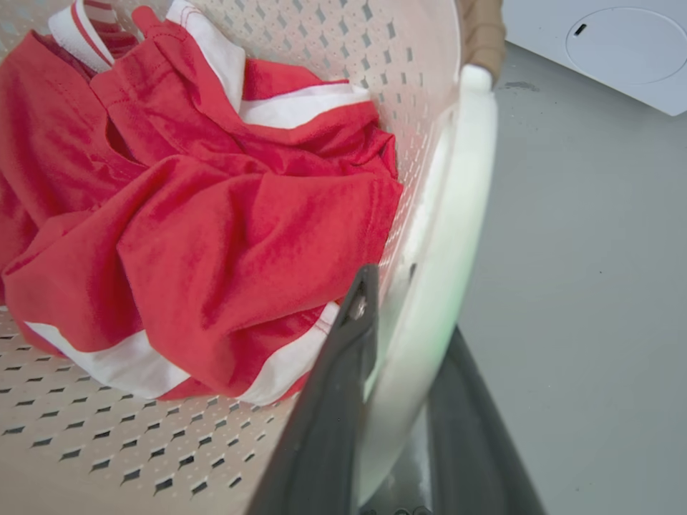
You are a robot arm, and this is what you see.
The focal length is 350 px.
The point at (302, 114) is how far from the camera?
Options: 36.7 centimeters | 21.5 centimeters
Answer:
21.5 centimeters
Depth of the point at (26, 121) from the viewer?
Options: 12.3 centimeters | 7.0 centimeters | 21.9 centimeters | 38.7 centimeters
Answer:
21.9 centimeters
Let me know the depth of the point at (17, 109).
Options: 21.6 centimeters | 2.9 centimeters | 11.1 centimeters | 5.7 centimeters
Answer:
21.6 centimeters
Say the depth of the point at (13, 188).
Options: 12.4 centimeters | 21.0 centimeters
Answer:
21.0 centimeters
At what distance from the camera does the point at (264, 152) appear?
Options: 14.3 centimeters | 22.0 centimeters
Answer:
22.0 centimeters
